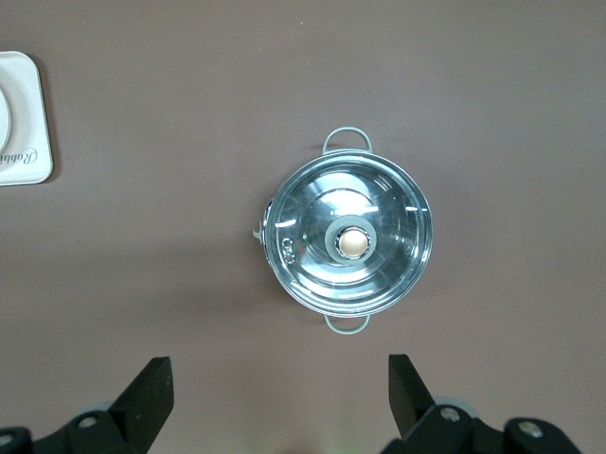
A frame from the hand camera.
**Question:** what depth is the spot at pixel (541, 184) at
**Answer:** 64.2 cm.

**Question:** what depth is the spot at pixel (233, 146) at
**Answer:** 63.5 cm.

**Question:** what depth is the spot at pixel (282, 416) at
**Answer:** 69.1 cm.

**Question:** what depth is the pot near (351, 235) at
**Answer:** 48.4 cm.

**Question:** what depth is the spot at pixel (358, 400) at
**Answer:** 68.7 cm.

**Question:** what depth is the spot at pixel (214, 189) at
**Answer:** 64.4 cm.

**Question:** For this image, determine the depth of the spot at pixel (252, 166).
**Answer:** 63.9 cm.

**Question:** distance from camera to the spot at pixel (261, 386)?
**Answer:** 68.3 cm.

